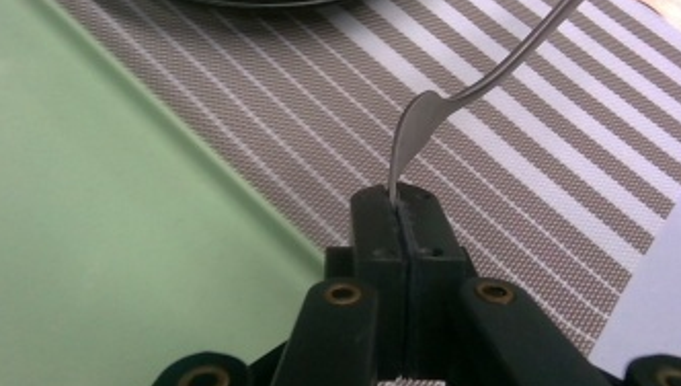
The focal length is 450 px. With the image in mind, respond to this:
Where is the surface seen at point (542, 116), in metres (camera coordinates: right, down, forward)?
(0.095, -0.036, 0.207)

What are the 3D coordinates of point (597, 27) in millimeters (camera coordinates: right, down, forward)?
(138, -88, 235)

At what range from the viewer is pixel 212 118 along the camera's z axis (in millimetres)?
185

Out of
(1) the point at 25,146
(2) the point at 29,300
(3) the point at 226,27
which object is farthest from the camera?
(3) the point at 226,27

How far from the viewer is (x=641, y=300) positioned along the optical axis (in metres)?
0.18

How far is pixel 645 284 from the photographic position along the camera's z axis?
180 mm

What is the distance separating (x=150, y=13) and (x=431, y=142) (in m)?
0.14

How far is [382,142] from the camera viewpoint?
19.1 cm

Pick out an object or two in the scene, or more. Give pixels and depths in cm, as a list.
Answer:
- striped placemat [534, 136]: 20.2 cm
- green tray [70, 220]: 16.0 cm

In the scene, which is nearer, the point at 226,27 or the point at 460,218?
the point at 460,218

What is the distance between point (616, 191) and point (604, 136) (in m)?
0.03

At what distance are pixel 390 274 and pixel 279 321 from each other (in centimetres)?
8.4

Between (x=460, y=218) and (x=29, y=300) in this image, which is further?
(x=460, y=218)

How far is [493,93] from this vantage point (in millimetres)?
208

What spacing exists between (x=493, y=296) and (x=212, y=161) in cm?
12.5

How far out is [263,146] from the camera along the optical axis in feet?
0.60

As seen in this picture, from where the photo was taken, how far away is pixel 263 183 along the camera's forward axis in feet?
0.58

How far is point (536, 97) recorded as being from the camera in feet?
0.69
